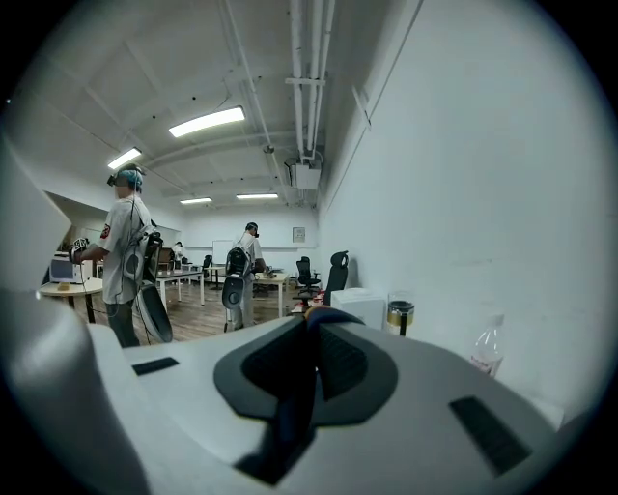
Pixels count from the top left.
Is the spot at (x=349, y=138) or is the spot at (x=290, y=261) the farther one from the camera?
Answer: The spot at (x=290, y=261).
What depth does the camera see the spot at (x=432, y=207) at? Roughly is fine. Say it as you would aloud.
Answer: Forty-six centimetres.
Looking at this photo, would you say the spot at (x=210, y=282) is nearer to the camera than the spot at (x=356, y=240)? Yes or no?
Answer: No.
Between the spot at (x=356, y=240) and the spot at (x=349, y=138), what's the distance? Roughly is fine. Say it as you would aloud.
Answer: One hundred nineteen centimetres.
Which has the larger distance to the camera, the spot at (x=370, y=259) or the spot at (x=258, y=292)?
Answer: The spot at (x=258, y=292).
Next, the distance between the spot at (x=258, y=292) and the spot at (x=210, y=282). Roughly is fine. Say it as you would aloud.
Answer: Two hundred thirty centimetres.
